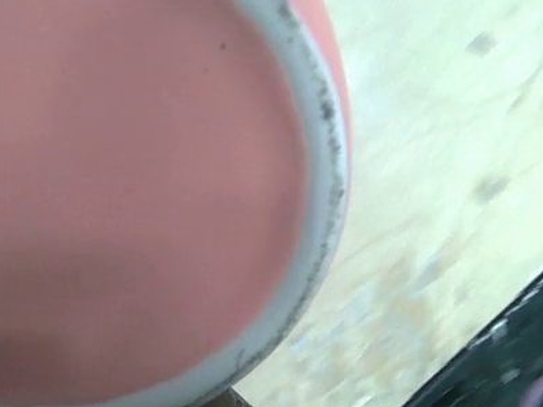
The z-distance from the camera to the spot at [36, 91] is 7 cm.
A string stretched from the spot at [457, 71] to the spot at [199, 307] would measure 28 cm.
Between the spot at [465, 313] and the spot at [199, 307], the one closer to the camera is the spot at [199, 307].
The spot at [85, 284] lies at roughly 8 cm from the camera.
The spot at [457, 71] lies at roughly 33 cm from the camera.
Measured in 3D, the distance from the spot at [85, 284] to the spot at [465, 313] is 31 cm.
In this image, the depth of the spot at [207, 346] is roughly 8 cm.
